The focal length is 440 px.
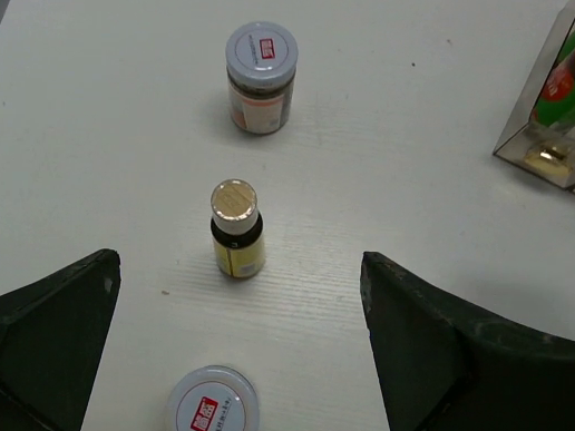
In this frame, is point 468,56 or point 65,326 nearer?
point 65,326

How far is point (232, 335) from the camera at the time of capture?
1.256ft

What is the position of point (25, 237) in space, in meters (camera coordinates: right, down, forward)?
(-0.248, 0.021, 0.394)

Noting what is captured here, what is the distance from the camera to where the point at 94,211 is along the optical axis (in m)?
0.408

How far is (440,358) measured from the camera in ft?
0.286

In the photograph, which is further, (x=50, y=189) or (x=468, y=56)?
(x=468, y=56)

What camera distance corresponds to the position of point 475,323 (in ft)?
0.284

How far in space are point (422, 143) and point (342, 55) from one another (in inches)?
5.19

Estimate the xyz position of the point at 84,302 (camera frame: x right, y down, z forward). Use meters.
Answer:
(-0.056, 0.024, 0.117)

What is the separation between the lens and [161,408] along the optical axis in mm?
359

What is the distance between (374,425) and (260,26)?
13.83 inches

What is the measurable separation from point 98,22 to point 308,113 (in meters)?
0.261

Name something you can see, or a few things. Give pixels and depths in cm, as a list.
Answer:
- squat white-lidded jar (212, 418): 27.5 cm

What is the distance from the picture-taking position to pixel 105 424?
1.153 ft

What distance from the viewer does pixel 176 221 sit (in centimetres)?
41.1

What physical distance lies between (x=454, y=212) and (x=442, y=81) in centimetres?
15.0

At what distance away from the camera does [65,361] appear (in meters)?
0.105

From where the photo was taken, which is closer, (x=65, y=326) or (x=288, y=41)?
(x=65, y=326)
